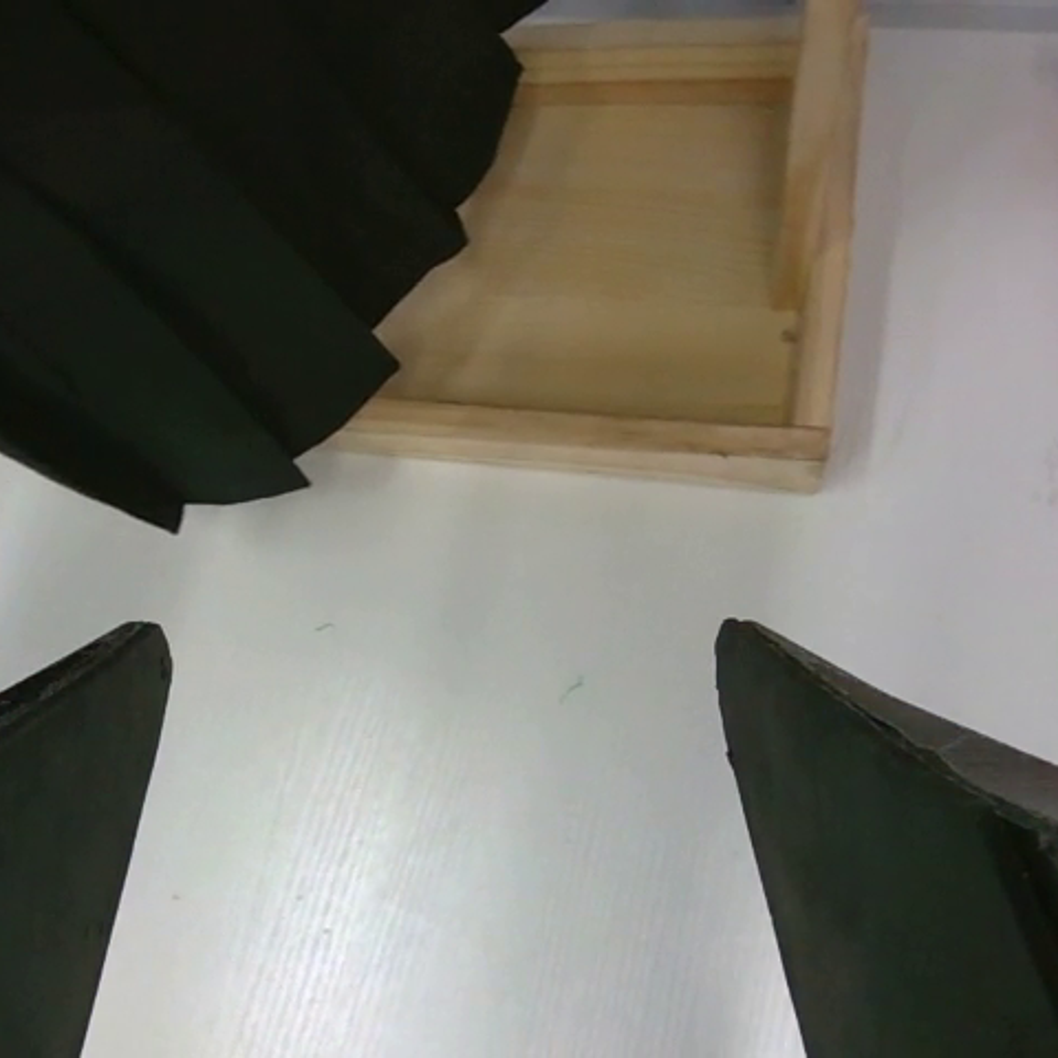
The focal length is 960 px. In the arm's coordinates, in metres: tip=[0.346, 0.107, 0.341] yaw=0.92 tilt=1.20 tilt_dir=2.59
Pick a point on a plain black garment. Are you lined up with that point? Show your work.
Plain black garment: at (91, 203)
Where the gripper would land if lowered straight down: (621, 765)
Gap right in the image ≈ -0.158 m
Gap up in the image ≈ 0.184 m
Image right, in the arm's axes = (cos(yaw), sin(yaw)) = (cos(0.92), sin(0.92)) = (0.606, 0.796)
Image up, in the arm's axes = (-sin(yaw), cos(yaw)) = (-0.796, 0.606)
Move = gap right × image right + gap up × image up = -0.158 × (0.606, 0.796) + 0.184 × (-0.796, 0.606) = (-0.242, -0.014) m
Target = tip + move = (0.346, 0.107) + (-0.242, -0.014) = (0.104, 0.093) m
Distance to move = √((-0.242)² + (-0.014)²) = 0.242 m
Lined up (within 0.02 m)? 0.242 ≥ 0.02, so no
